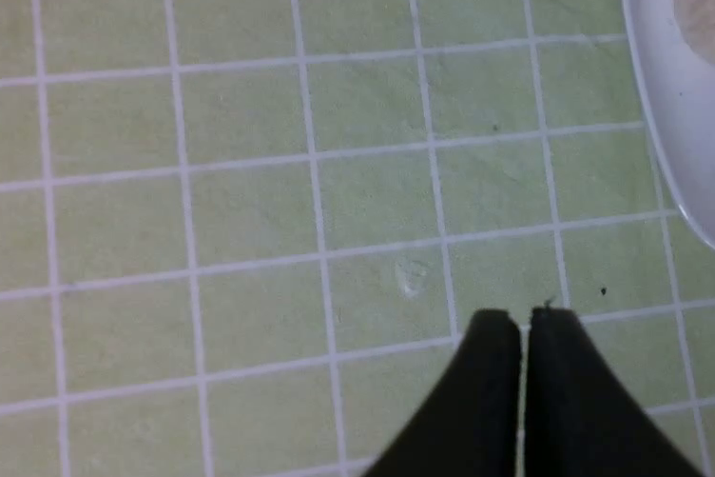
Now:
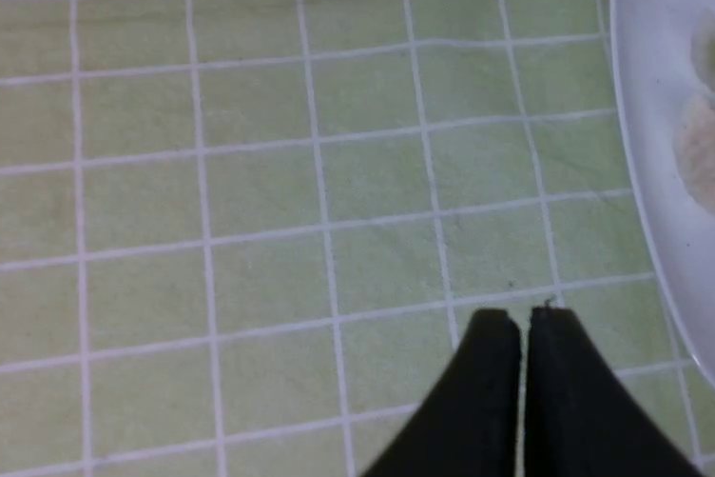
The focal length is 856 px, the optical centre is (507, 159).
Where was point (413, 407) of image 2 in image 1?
[391, 245]
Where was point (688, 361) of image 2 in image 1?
[674, 211]
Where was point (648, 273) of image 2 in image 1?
[638, 123]
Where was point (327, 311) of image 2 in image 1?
[303, 147]
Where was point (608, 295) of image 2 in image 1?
[595, 142]
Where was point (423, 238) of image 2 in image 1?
[405, 76]
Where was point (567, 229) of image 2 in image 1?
[556, 73]
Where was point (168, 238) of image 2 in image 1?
[133, 63]
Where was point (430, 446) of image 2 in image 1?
on the gripper
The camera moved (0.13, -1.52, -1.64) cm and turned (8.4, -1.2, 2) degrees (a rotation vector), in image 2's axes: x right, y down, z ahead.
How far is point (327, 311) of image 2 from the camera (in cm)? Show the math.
Match in image 1: (303, 147)
Lens distortion: small
Corrected for the turn = (303, 147) rotated by (-8.4, 1.2, -2) degrees = (322, 280)
Disparity in y = 280 − 311 = -31 px
Pixels from centre = 280 − 159 = 121 px
Depth = (focal length × move down − pixels from centre × move ahead) / disparity = (856 × (-1.52) − 121 × (-1.64)) / (-31) = (-1301.12 − (-198.44)) / (-31) = -1102.68 / (-31) = 35.6 cm
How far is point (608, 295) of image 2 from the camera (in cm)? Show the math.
Match in image 1: (595, 142)
Lens distortion: small
Corrected for the turn = (595, 142) rotated by (-8.4, 1.2, -2) degrees = (615, 265)
Disparity in y = 265 − 295 = -30 px
Pixels from centre = 265 − 159 = 106 px
Depth = (focal length × move down − pixels from centre × move ahead) / disparity = (856 × (-1.52) − 106 × (-1.64)) / (-30) = (-1301.12 − (-173.84)) / (-30) = -1127.28 / (-30) = 37.6 cm
